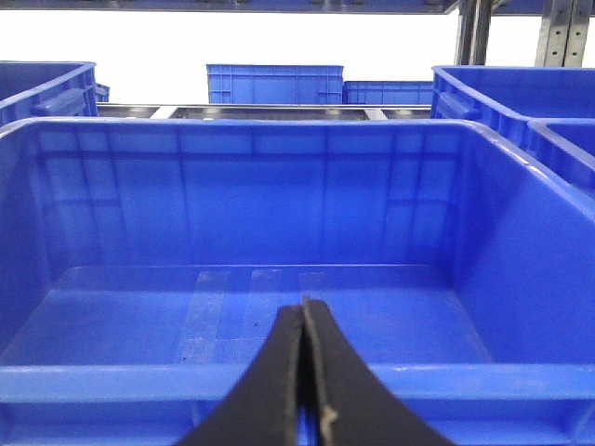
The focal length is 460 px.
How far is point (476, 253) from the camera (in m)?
0.408
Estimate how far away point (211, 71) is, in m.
1.396
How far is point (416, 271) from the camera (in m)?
0.486
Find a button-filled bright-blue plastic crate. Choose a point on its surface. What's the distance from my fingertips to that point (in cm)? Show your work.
Where the fingertips would meet: at (306, 338), depth ≈ 11.7 cm
Button-filled bright-blue plastic crate: at (234, 84), depth ≈ 141.1 cm
Forward = object depth - fingertip depth = 141.1 - 11.7 = 129.4 cm
Right of the fingertips ≈ -18.7 cm
Down from the fingertips ≈ -42.7 cm
Straight-line distance = √(forward² + right² + down²) = √(129.4² + (-18.7)² + (-42.7)²) = 137.5 cm
